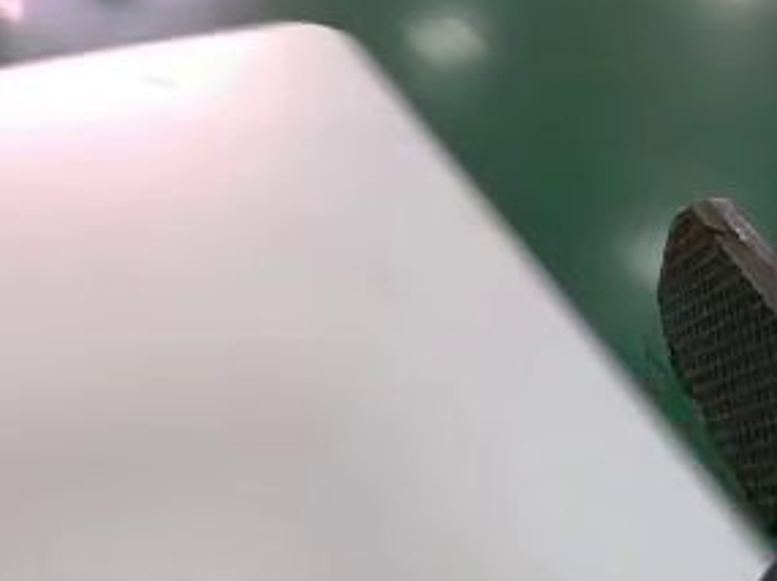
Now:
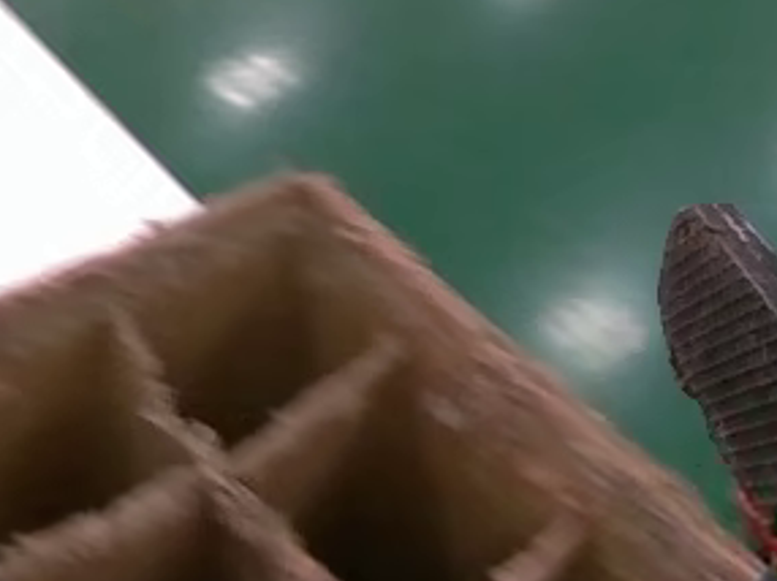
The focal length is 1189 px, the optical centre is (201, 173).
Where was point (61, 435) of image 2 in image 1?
out of view
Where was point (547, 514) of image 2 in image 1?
out of view
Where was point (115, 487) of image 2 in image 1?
out of view
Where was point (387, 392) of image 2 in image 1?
out of view
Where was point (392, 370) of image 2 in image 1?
out of view
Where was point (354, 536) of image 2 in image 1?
out of view
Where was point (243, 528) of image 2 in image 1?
out of view
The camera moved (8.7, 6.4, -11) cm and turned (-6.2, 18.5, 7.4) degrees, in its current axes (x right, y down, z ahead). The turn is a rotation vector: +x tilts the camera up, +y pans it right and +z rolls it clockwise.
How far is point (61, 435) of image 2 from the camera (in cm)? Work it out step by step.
Same point in image 1: out of view, so can't triangulate
Estimated depth ≈ 45.4 cm
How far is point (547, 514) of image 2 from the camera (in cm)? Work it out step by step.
Same point in image 1: out of view, so can't triangulate
Estimated depth ≈ 39.1 cm
